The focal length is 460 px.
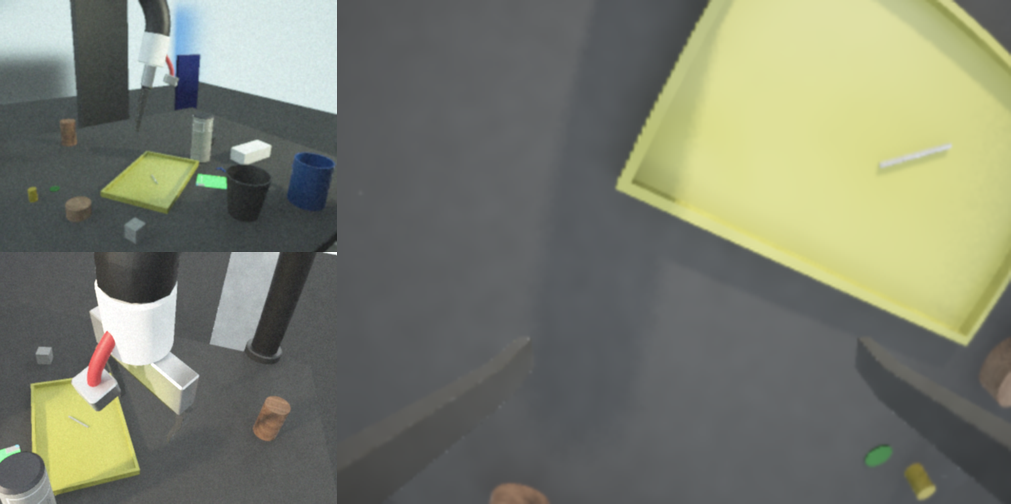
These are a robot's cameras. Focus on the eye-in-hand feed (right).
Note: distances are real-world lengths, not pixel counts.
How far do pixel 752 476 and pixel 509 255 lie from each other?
8.77 inches

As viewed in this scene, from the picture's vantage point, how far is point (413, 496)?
0.991 ft

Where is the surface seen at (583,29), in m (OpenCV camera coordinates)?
(-0.040, -0.096, 0.183)

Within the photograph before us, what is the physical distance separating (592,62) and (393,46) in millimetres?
100

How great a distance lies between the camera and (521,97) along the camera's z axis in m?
0.194

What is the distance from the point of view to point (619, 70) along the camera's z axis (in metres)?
0.192

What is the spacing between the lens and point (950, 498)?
6.082 feet

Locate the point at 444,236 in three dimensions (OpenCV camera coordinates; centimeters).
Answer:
(-11.7, -0.6, 21.8)

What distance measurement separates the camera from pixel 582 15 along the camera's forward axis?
18.1 centimetres

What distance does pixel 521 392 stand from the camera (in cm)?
25.9

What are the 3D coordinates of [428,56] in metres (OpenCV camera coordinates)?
(-0.116, -0.088, 0.182)

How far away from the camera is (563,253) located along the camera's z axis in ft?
0.738

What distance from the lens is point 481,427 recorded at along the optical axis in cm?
27.0

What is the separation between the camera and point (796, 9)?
18.1cm
